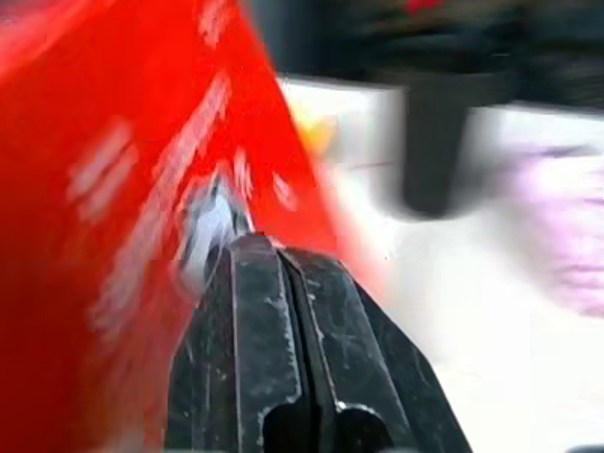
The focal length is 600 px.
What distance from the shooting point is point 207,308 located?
83 millimetres

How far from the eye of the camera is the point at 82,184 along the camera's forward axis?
11.0 centimetres

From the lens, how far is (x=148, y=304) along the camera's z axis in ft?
0.389

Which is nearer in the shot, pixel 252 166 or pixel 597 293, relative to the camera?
pixel 252 166

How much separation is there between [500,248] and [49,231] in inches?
13.69

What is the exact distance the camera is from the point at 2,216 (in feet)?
0.305

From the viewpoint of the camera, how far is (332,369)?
6.7 cm

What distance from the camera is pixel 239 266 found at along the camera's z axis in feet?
0.294

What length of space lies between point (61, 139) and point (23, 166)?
1.1cm

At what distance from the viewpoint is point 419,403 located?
66 millimetres

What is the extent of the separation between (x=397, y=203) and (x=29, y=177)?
14.52 inches

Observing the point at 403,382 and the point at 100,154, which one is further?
the point at 100,154

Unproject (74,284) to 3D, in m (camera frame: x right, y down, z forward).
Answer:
(-0.041, 0.011, 0.103)

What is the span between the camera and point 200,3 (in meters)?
0.163

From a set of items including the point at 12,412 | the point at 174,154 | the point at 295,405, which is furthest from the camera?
the point at 174,154

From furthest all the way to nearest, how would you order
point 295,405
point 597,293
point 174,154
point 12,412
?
point 597,293
point 174,154
point 12,412
point 295,405

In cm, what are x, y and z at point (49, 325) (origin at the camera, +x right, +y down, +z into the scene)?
(-4.3, 1.7, 9.7)

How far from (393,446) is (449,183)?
385mm

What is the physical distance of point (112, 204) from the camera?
0.378ft

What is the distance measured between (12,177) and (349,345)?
6.5 cm

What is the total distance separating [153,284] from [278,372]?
6.3cm

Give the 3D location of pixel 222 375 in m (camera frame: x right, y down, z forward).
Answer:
(-0.009, 0.017, 0.067)

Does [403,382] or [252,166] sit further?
[252,166]
